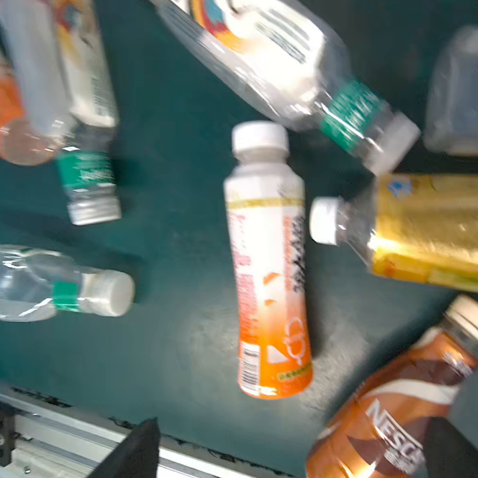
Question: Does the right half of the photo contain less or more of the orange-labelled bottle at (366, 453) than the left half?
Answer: more

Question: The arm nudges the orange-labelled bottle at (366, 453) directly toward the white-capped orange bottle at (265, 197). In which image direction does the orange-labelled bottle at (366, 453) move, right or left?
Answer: left

